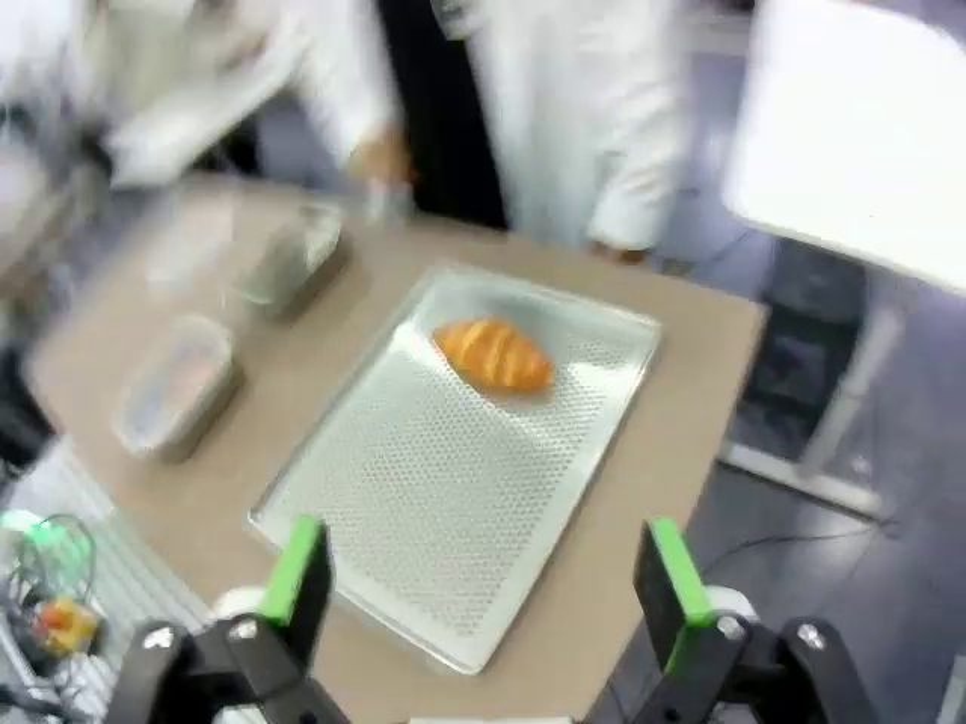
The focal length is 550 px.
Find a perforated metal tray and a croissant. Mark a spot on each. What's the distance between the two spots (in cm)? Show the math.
Perforated metal tray: at (447, 486), depth ~ 53.4 cm
Croissant: at (485, 350), depth ~ 56.3 cm
Gap across the image ~ 14.0 cm
Depth gap = 56.3 - 53.4 = 2.9 cm
Distance = sqrt(gap across the image**2 + depth gap**2) = sqrt(14.0**2 + 2.9**2) = 14.3 cm
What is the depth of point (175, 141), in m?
1.207
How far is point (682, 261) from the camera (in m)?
1.799
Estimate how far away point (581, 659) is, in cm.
41.3
